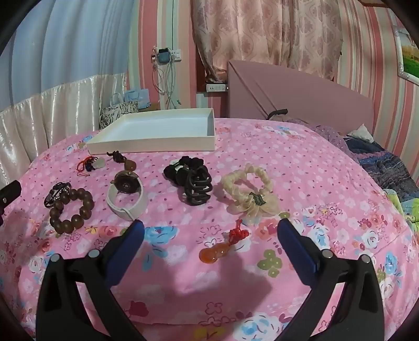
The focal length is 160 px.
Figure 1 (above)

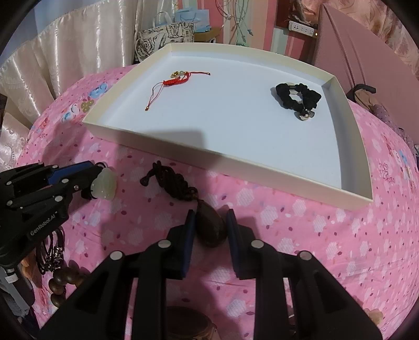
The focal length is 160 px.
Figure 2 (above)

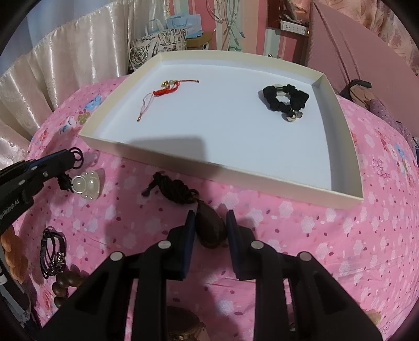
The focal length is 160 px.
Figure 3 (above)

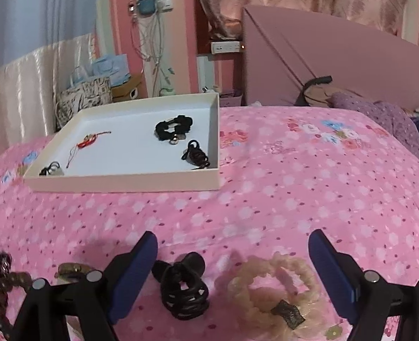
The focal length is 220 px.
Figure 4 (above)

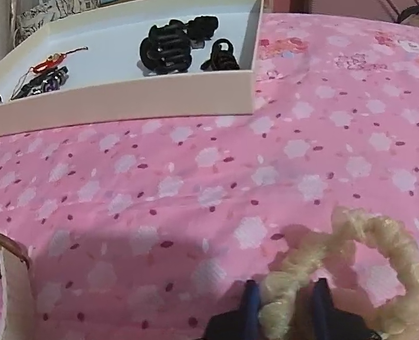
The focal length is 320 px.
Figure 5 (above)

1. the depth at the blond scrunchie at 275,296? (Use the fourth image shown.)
152 millimetres
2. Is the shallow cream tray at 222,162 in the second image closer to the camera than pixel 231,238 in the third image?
no
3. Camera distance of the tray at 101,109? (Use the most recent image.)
231 millimetres
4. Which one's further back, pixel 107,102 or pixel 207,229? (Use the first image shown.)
pixel 107,102
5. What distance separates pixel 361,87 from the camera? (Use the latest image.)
220 millimetres
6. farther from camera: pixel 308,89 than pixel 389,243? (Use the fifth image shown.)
yes
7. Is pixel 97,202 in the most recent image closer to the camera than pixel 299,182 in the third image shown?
no
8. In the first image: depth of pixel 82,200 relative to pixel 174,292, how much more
94 millimetres
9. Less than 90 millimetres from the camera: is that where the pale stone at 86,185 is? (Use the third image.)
no
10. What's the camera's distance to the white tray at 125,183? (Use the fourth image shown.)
263 millimetres
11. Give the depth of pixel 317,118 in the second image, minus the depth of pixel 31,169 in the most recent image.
-36 millimetres
